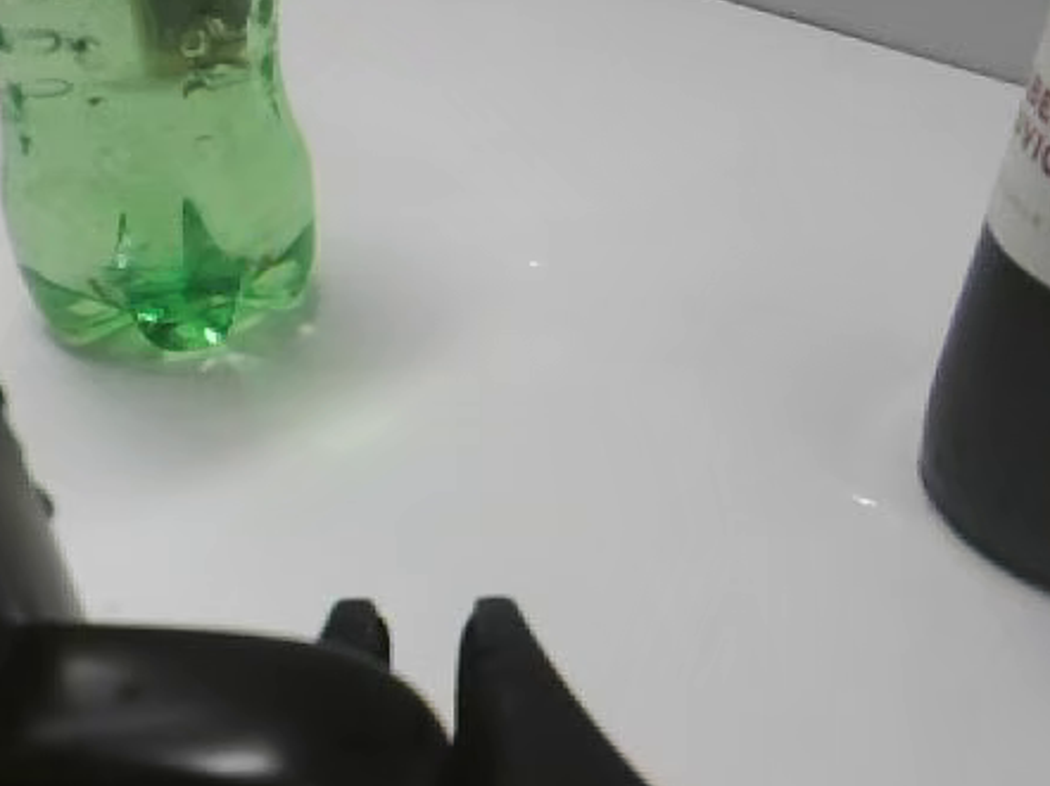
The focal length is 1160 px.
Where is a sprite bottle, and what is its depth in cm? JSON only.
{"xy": [157, 176], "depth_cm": 20.7}
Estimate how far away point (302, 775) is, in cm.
7.3
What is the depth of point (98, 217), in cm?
21.1
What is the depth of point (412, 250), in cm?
26.2
